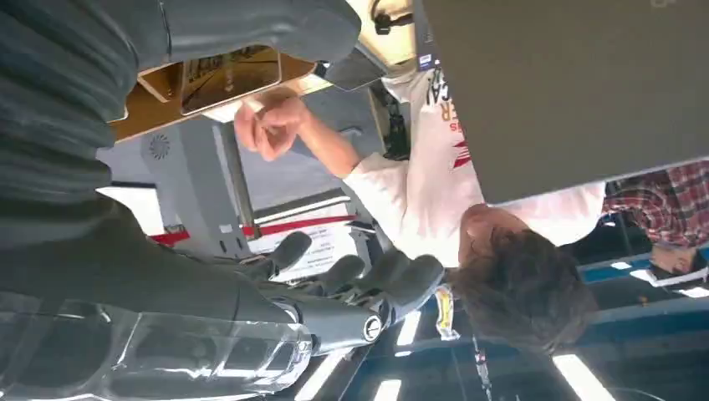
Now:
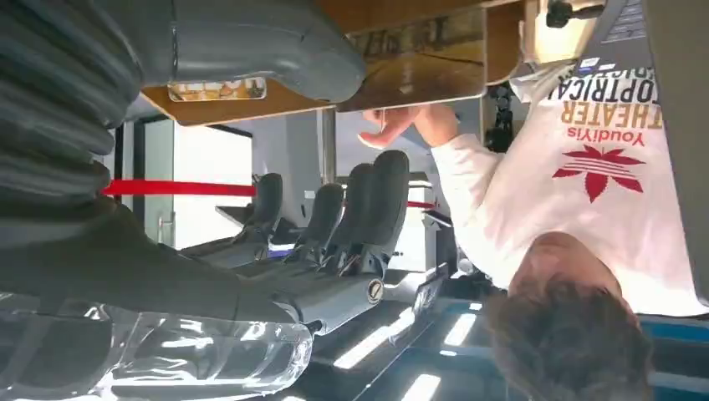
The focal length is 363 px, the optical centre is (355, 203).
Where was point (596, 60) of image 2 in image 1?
[429, 56]
